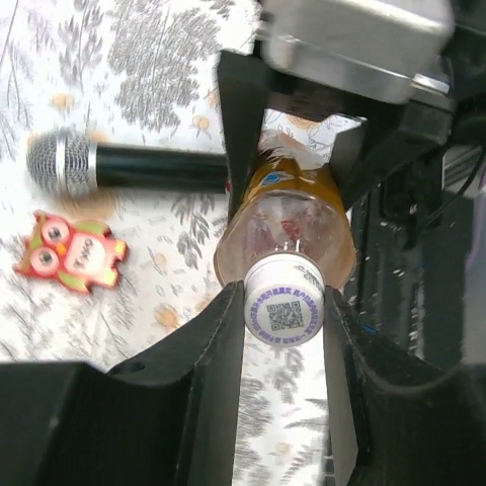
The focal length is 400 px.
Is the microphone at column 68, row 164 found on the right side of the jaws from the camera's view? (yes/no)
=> No
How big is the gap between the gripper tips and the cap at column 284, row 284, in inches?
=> 0.7 in
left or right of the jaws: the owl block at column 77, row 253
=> Left
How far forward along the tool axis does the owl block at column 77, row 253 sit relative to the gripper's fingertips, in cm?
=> 10.3 cm
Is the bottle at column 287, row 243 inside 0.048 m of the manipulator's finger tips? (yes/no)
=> Yes
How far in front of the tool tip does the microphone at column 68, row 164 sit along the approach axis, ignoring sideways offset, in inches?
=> 5.6 in
